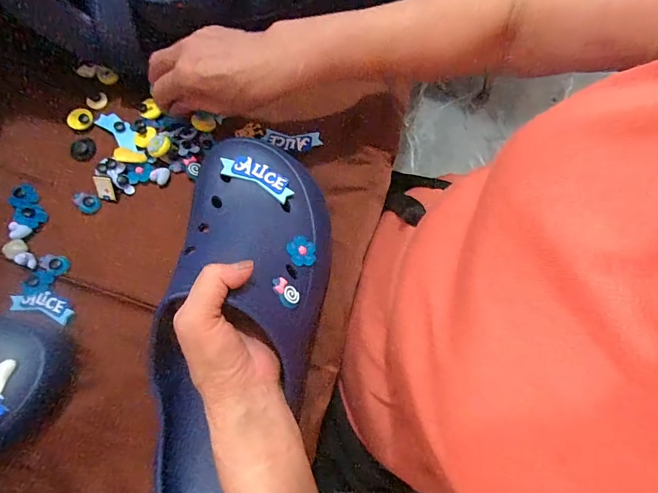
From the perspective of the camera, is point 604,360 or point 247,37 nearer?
point 604,360

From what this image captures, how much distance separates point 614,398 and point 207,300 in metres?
0.204

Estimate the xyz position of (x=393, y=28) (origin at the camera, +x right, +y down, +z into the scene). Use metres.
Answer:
(0.052, -0.178, 0.318)

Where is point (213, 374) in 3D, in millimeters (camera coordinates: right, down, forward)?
(-71, 79, 238)

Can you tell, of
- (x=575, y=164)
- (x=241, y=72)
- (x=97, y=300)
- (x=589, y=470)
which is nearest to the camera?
(x=589, y=470)

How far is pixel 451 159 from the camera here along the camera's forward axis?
116.2 centimetres

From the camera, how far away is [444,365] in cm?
22.6

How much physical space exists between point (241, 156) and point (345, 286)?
5.95 inches

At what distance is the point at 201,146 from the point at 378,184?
18.6 cm

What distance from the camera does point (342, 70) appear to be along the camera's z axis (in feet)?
1.062

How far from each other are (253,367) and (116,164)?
0.265 meters

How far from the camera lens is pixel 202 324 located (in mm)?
230

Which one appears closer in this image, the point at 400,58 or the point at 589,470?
the point at 589,470

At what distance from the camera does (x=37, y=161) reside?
403 millimetres

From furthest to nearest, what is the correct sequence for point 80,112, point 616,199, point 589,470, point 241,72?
point 80,112 → point 241,72 → point 616,199 → point 589,470

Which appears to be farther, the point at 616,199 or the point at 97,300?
the point at 97,300

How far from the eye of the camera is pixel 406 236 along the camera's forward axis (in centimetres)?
35.9

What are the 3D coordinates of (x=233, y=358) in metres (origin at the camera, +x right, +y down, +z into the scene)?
(-0.059, 0.069, 0.240)

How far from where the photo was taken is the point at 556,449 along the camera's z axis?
0.166m

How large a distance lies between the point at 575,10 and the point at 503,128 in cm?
92.9

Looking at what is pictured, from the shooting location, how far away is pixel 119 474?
0.313m

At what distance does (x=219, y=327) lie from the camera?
23.7cm
